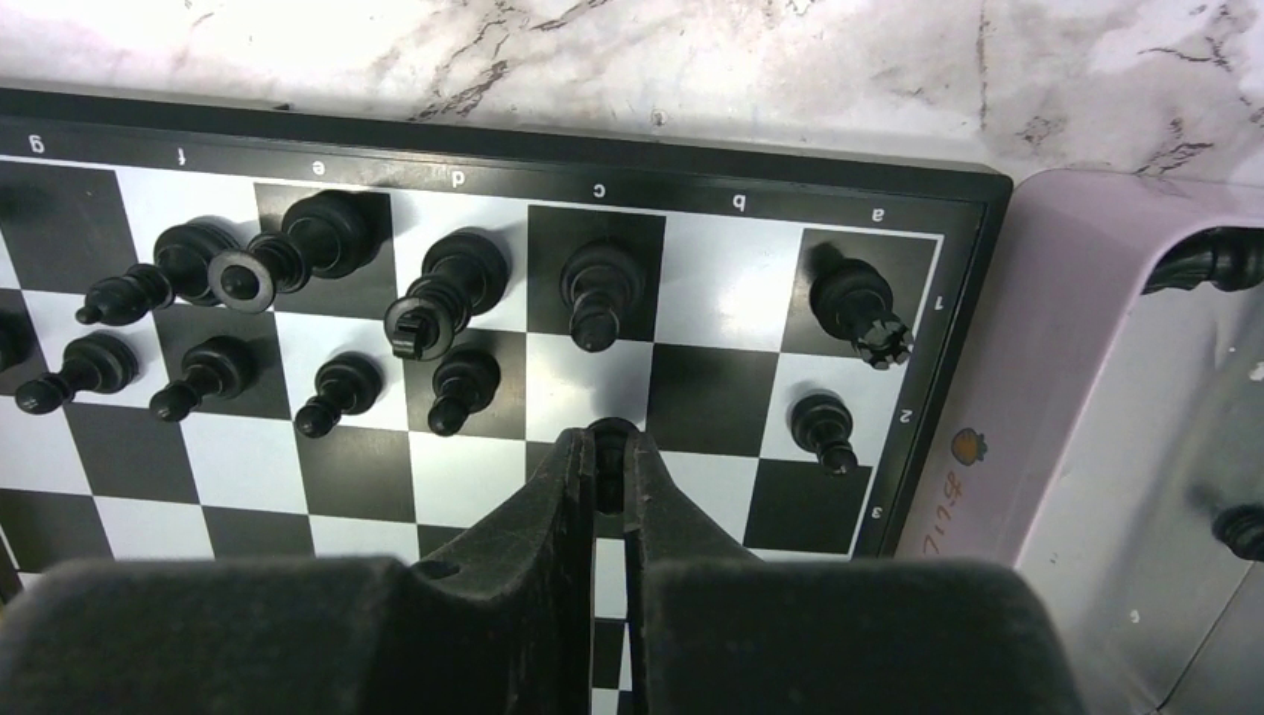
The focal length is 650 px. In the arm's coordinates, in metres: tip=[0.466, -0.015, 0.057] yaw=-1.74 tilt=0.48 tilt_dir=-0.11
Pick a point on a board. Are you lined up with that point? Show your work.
Board: pixel (124, 484)
Going straight down, the gripper lands at: (618, 402)
Offset right in the image ≈ -0.143 m
Offset up in the image ≈ -0.028 m
Image right, in the arm's axes = (cos(yaw), sin(yaw)) = (cos(-1.74), sin(-1.74)) = (-0.168, -0.986)
Image up, in the arm's axes = (-sin(yaw), cos(yaw)) = (0.986, -0.168)
Move = offset right · image right + offset up · image up = -0.143 · (-0.168, -0.986) + (-0.028) · (0.986, -0.168) = (-0.004, 0.146) m
Goal = tip + move = (0.466, -0.015) + (-0.004, 0.146) = (0.462, 0.131) m
Distance to move = √((-0.004)² + 0.146²) = 0.146 m
Lined up (within 0.02 m)? 0.146 ≥ 0.02, so no
